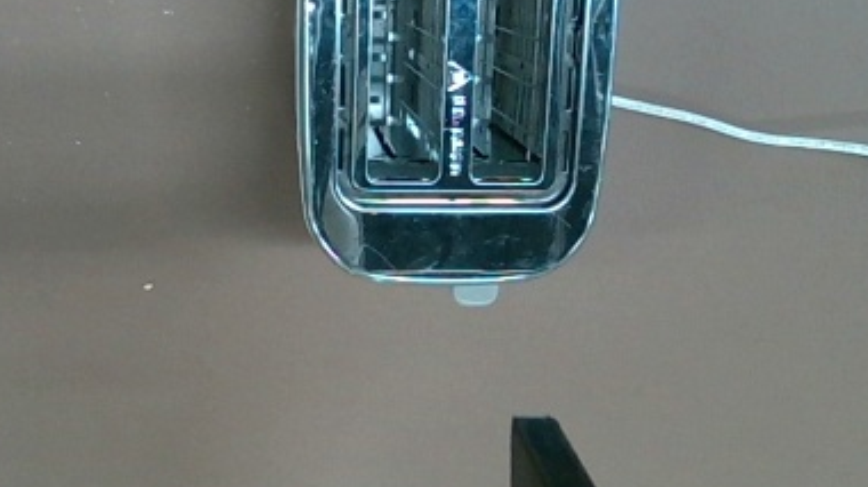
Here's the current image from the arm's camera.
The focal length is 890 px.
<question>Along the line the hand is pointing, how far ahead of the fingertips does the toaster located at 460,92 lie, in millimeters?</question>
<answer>272</answer>
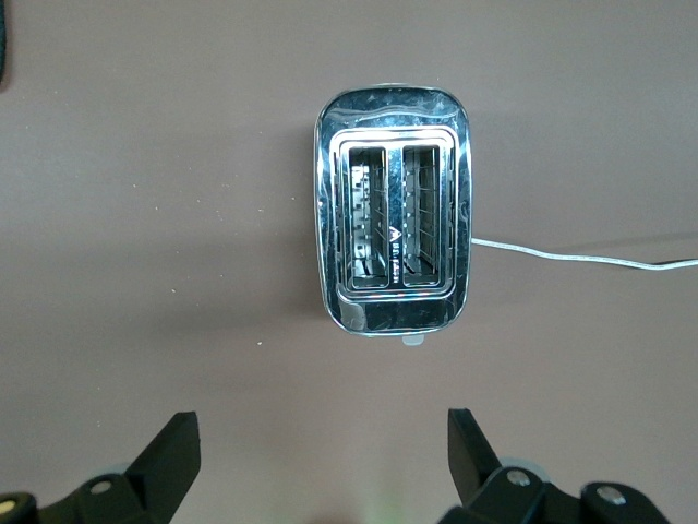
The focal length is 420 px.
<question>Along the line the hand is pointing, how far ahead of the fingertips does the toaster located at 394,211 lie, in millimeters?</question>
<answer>258</answer>
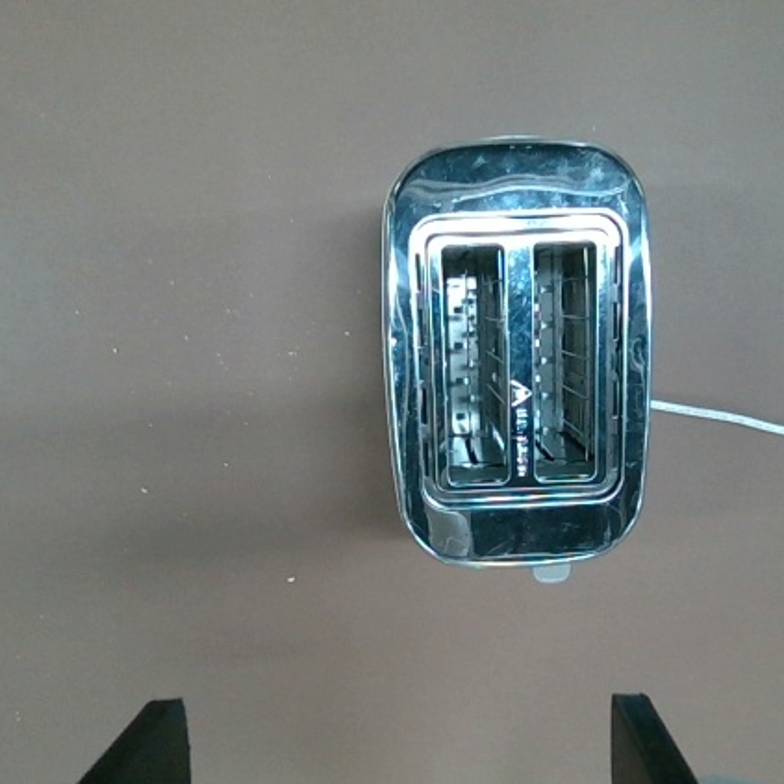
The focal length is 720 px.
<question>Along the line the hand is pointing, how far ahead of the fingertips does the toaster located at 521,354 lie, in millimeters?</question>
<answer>258</answer>
